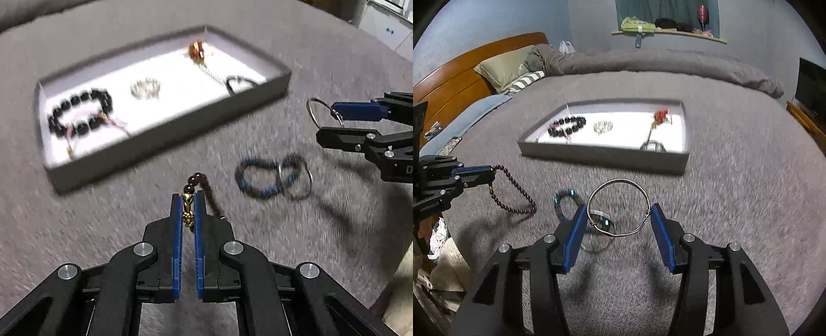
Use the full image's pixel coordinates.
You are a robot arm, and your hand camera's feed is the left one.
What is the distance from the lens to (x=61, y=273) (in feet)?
0.203

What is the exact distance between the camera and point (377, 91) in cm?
34.7

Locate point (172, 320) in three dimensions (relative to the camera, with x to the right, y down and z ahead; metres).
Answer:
(-0.022, 0.110, 0.151)

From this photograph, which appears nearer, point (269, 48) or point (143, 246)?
point (143, 246)

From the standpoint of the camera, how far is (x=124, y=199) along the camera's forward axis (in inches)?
7.55

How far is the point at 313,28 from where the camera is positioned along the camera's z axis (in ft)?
1.605

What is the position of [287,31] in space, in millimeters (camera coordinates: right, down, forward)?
(184, -293, 457)

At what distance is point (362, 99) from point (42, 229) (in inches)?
17.34

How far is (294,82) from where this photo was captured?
1.027 feet

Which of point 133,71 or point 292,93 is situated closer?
point 292,93

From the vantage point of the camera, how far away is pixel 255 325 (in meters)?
0.052

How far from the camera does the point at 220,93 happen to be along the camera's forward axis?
0.964ft

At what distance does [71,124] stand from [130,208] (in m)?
0.127

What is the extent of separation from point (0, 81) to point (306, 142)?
512 mm

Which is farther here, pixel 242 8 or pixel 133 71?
pixel 242 8

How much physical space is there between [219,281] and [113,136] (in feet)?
0.684

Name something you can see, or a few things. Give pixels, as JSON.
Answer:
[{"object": "bangle", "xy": [321, 112]}, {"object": "black bead bracelet", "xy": [80, 117]}, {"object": "blue bead bracelet", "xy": [255, 179]}]

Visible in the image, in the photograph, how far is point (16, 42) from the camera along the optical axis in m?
0.431
